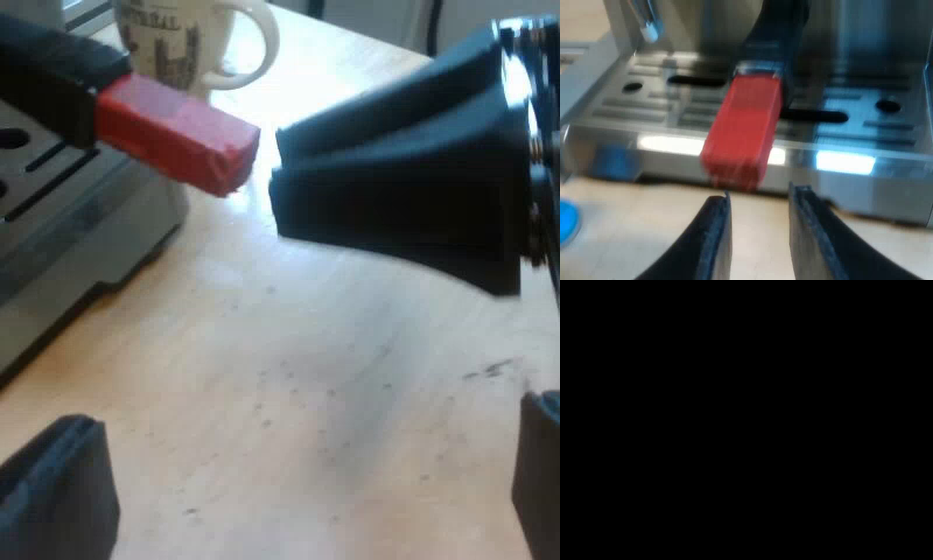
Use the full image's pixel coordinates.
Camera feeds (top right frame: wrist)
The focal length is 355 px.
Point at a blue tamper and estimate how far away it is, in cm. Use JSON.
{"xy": [566, 219], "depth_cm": 28.1}
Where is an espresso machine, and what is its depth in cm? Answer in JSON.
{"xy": [886, 146], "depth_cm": 24.6}
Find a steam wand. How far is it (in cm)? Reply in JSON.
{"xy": [647, 23], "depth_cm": 33.9}
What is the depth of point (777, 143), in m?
0.261
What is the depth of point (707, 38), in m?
0.347
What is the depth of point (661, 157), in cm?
28.0
